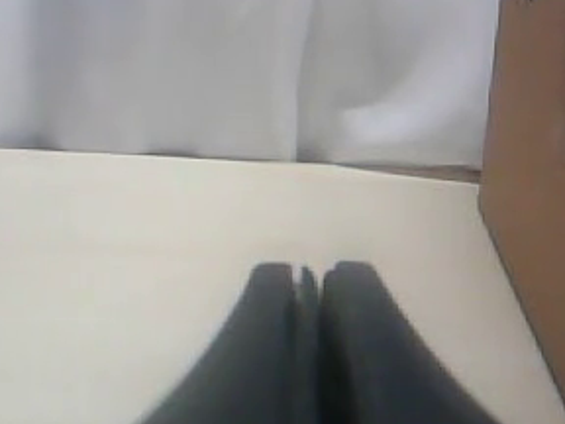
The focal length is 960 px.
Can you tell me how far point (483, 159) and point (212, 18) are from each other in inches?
8.32

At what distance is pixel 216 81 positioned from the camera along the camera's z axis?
690 millimetres

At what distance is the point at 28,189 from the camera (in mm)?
654

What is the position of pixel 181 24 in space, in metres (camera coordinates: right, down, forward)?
(-0.071, -0.131, 0.671)

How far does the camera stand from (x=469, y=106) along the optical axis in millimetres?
693

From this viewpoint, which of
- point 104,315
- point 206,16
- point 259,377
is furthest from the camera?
point 206,16

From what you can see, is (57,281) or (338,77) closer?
(57,281)

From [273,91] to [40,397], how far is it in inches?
11.86

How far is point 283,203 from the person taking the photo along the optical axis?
65.7 cm

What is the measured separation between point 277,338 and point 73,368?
408 mm

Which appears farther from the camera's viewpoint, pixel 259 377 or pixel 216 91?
pixel 216 91

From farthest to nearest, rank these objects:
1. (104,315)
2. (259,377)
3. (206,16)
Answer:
(206,16) → (104,315) → (259,377)

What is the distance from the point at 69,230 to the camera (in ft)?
2.001

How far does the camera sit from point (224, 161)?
0.711m

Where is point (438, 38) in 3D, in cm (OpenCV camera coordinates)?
(11.1, -12.3, 67.2)

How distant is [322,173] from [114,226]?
6.42 inches

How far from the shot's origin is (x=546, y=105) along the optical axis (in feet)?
1.566

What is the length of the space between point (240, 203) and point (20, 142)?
179mm

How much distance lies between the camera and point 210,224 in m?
0.623

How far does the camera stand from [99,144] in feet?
2.348

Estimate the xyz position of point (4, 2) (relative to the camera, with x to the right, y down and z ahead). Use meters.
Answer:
(-0.190, -0.143, 0.662)

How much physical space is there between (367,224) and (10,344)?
237mm

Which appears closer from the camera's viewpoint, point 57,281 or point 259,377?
point 259,377
